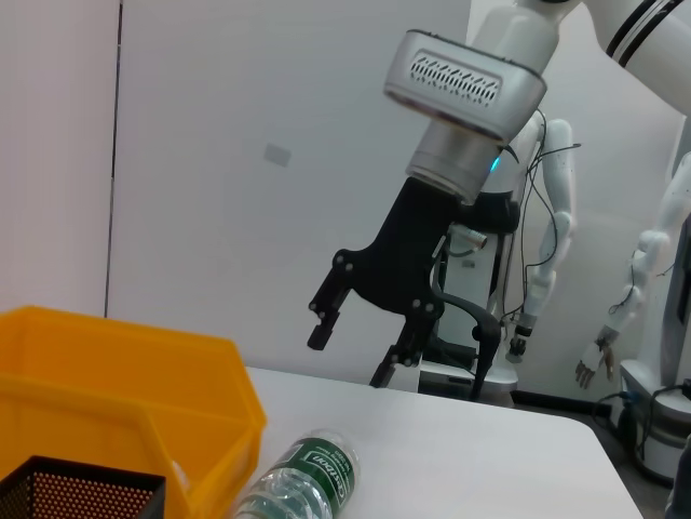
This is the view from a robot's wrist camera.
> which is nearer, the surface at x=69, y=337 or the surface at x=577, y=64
The surface at x=69, y=337.
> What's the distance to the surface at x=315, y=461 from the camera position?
Around 461 mm.
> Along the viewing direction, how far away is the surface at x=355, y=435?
Around 648 mm.
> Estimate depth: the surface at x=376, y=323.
Around 793 mm.
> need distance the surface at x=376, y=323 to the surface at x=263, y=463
Around 265 mm.
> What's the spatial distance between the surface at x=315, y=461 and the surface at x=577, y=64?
Around 2527 mm.
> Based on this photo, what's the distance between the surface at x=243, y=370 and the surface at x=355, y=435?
Around 184 mm.
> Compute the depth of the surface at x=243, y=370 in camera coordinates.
Around 513 mm.
